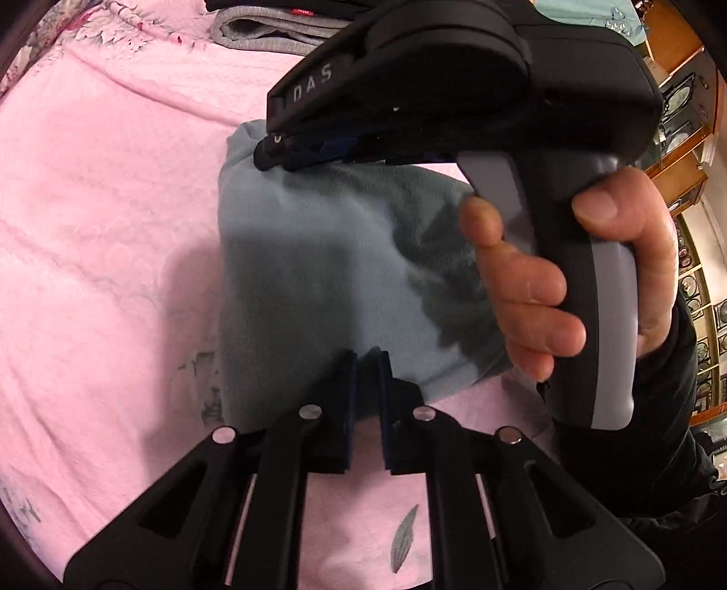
From the viewpoint of this photo, the spot at (148, 294) is 0.107 m away.
Of the spot at (217, 135) and the spot at (200, 255), the one nearer the lens is the spot at (200, 255).
Seen from the camera, the spot at (361, 430) lies at a depth of 0.120 m.
Comparing how far the spot at (230, 187) and the spot at (186, 86) are from the camera, the nearer is the spot at (230, 187).
A straight line from the spot at (217, 135) to the spot at (361, 430) would be 0.207 m long.
